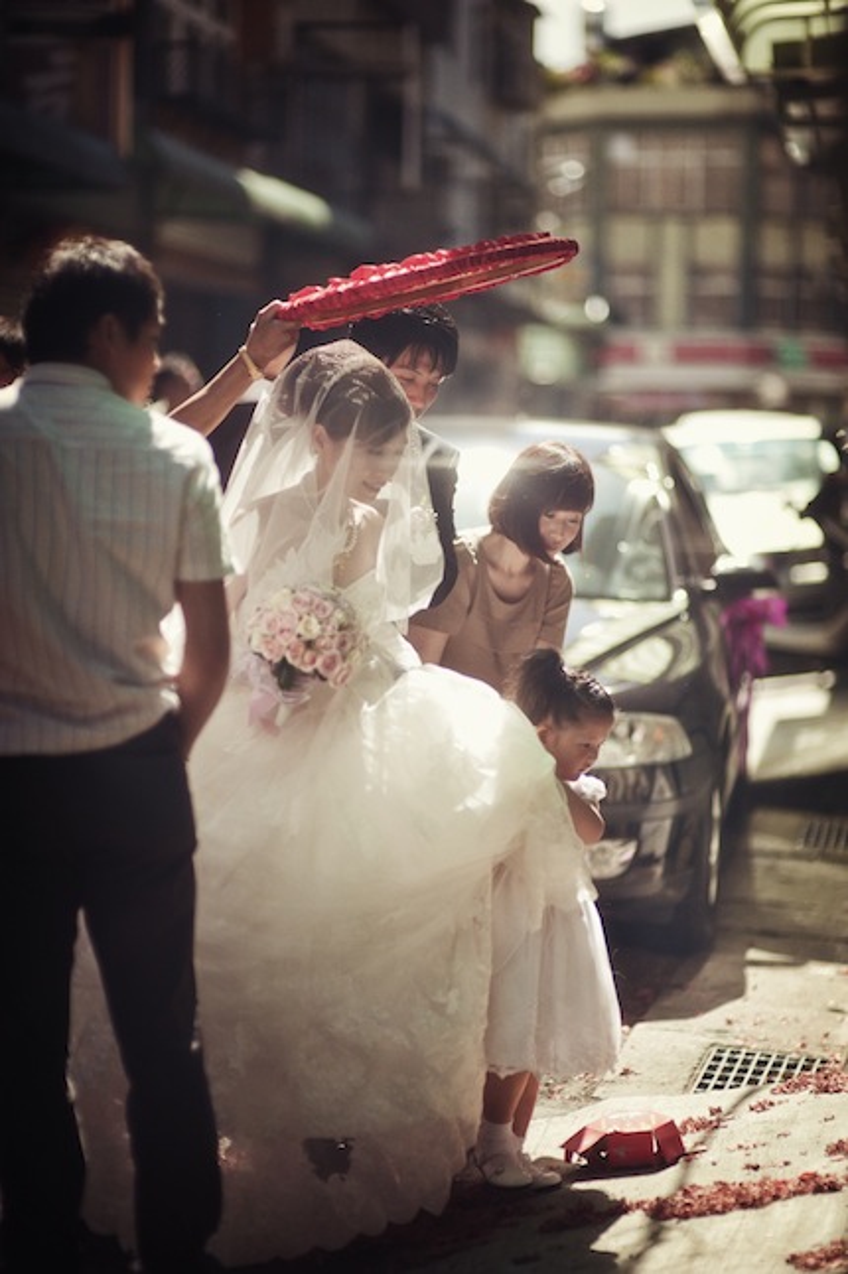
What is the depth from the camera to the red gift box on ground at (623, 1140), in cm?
455.1
